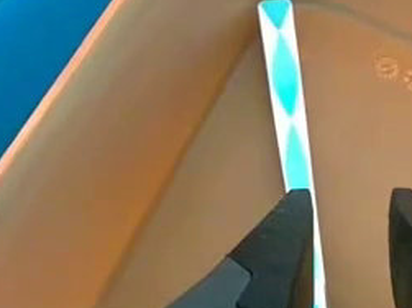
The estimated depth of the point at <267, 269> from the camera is 7.0 centimetres.
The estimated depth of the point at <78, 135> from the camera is 10.9 centimetres.
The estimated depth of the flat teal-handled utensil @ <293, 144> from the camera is 15.2 centimetres.
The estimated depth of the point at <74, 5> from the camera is 11.6 centimetres.
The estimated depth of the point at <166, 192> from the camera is 16.2 centimetres.
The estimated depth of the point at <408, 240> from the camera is 8.7 centimetres.
